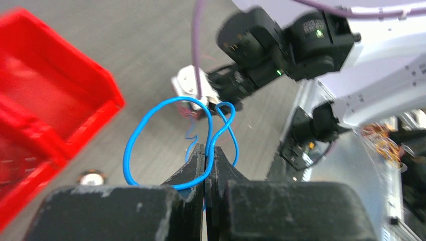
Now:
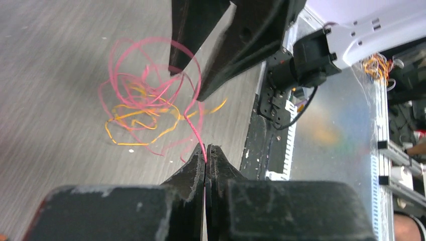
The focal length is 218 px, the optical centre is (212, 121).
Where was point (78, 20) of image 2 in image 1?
[175, 63]
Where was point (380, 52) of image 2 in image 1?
[391, 138]
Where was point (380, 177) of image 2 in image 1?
out of view
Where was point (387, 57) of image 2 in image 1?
[397, 143]
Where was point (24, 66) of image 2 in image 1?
[142, 80]
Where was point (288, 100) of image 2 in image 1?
[306, 153]
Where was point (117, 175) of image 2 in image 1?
[176, 163]
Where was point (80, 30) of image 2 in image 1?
[175, 69]
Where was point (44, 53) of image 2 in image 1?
[154, 76]
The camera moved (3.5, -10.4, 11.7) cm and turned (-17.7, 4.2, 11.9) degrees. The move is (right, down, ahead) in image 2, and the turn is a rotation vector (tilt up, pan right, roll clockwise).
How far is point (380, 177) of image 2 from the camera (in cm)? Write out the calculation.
Match in image 1: out of view, so can't triangulate
Depth ≈ 64.6 cm
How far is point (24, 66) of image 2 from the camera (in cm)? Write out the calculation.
Match in image 1: (142, 80)
Lens distortion: small
Corrected for the turn = (142, 80) rotated by (17.7, -4.2, -11.9) degrees = (100, 22)
Shift in x = 100 - 24 = 76 px
Pixels from centre = 100 - 212 = -112 px
Depth = (focal length · move right - pixels from centre · move ahead) / shift = (218 · 3.5 - (-112) · 11.7) / 76 = (763 - (-1310.4)) / 76 = 2073.4 / 76 = 27.3 cm
